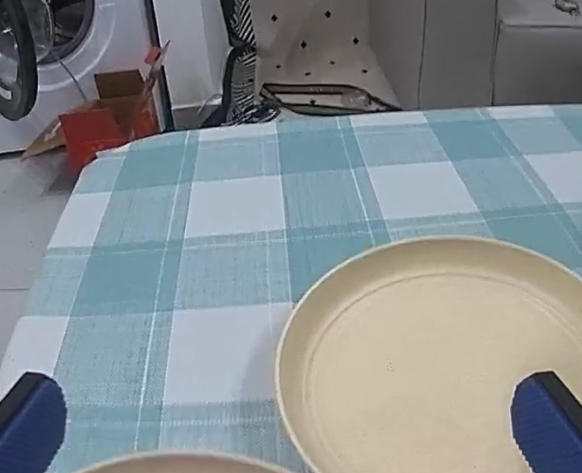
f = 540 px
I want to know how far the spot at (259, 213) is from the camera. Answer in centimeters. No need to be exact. 41 cm.
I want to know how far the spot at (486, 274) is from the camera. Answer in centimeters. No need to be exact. 32 cm.
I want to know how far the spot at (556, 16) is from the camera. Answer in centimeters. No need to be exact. 111 cm.
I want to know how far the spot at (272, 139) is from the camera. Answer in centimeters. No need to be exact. 50 cm.
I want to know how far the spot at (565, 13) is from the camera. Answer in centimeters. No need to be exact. 114 cm.
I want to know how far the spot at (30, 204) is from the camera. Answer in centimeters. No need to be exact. 127 cm.
